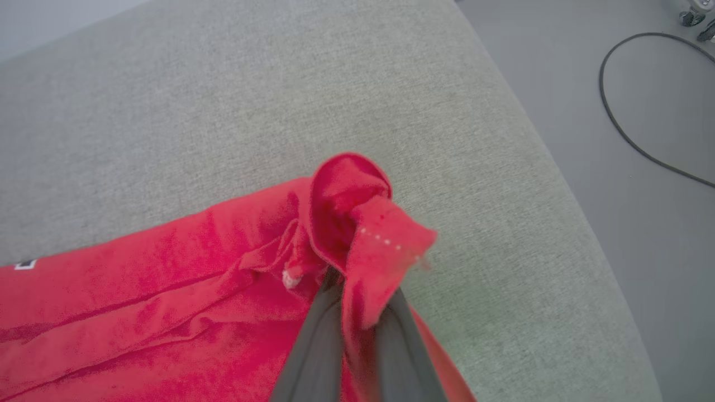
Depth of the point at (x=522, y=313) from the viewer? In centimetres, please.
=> ~16.7 cm.
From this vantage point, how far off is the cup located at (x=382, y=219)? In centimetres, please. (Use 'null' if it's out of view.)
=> null
